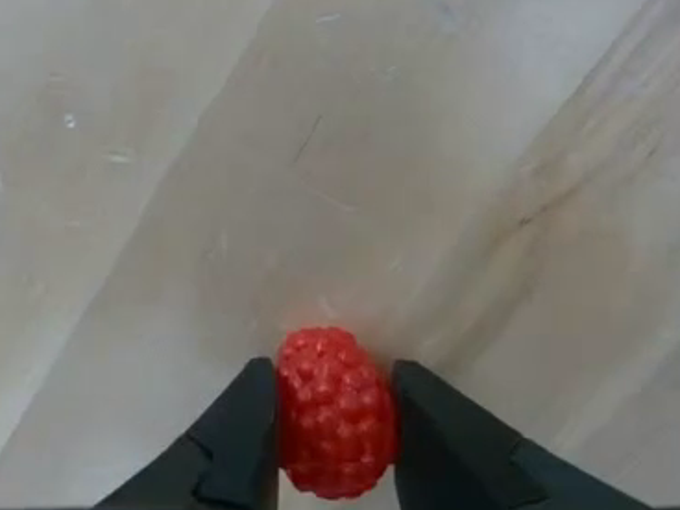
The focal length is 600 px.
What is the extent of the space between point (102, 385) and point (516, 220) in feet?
0.258

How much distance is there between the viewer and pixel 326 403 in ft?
0.302

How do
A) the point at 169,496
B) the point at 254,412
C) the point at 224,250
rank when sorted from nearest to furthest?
1. the point at 169,496
2. the point at 254,412
3. the point at 224,250

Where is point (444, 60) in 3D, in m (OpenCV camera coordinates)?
(0.016, -0.030, 0.096)

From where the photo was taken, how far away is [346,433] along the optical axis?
9.1 centimetres

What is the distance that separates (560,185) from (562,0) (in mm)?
28

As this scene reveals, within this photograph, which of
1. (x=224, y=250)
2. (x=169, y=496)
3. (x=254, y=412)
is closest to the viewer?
(x=169, y=496)

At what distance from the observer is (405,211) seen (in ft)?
0.330

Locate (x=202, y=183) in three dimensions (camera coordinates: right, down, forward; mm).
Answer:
(-23, -12, 99)

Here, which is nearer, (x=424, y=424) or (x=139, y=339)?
(x=424, y=424)

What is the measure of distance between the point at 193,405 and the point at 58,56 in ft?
0.209

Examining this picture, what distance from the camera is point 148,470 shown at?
0.206 feet

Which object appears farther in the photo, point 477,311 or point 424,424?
point 477,311

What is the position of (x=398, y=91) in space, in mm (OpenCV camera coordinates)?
(9, -26, 97)

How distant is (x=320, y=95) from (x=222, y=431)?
5.4 cm

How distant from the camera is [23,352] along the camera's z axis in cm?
10.5

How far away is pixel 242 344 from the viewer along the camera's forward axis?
105 mm

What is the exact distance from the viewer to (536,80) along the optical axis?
0.097 metres

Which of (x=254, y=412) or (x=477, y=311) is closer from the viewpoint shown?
(x=254, y=412)

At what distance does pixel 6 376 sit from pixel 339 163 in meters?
0.073

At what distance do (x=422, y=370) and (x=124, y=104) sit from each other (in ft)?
0.217

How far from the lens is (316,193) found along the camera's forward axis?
100mm

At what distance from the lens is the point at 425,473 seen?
84 mm
